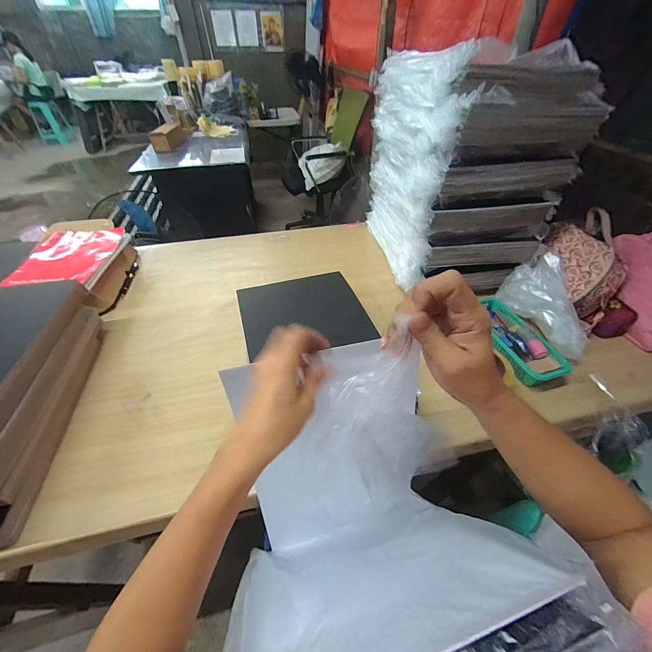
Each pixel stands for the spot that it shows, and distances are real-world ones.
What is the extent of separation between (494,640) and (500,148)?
701 millimetres

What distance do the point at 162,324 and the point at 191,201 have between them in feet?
6.751

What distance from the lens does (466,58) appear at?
507 millimetres

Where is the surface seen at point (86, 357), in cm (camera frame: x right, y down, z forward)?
(-50.1, 6.5, 63.6)

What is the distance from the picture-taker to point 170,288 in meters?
0.877

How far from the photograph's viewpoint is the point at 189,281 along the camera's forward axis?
0.911 metres

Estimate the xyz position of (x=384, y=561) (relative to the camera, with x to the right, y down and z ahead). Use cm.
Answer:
(6.8, 27.5, 35.5)

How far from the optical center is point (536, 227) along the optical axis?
694mm

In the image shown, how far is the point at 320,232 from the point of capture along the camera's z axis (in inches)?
42.92

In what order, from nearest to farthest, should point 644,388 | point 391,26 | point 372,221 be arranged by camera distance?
point 644,388, point 372,221, point 391,26

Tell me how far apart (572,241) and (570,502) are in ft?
2.270

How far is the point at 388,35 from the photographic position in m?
1.814

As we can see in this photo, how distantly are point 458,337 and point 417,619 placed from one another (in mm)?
221

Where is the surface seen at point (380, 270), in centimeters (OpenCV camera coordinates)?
(16.5, -16.9, 91.7)

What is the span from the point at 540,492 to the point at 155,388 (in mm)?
641

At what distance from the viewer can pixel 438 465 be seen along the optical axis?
1.619ft

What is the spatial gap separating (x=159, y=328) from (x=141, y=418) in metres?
0.242

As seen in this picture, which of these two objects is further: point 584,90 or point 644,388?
point 644,388

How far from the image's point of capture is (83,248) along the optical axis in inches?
34.63

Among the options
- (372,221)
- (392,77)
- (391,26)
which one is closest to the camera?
(392,77)

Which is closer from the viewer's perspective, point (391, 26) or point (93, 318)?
point (93, 318)

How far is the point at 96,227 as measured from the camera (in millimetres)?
958

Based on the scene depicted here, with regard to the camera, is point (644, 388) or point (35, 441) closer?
point (35, 441)
